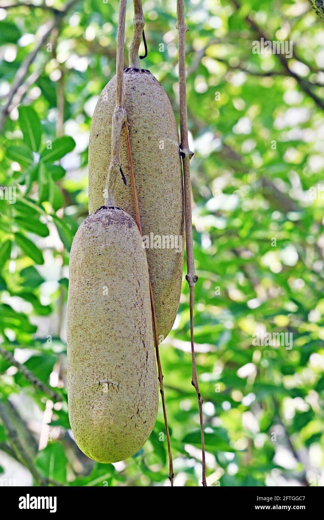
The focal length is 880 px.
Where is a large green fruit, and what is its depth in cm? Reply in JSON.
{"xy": [147, 178], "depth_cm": 131.5}
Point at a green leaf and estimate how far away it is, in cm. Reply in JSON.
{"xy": [30, 127], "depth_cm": 186.7}
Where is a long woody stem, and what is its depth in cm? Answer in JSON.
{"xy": [153, 305], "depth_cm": 129.0}
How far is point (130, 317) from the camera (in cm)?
119.0
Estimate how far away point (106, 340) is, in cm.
117.9
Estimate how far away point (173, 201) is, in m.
1.33
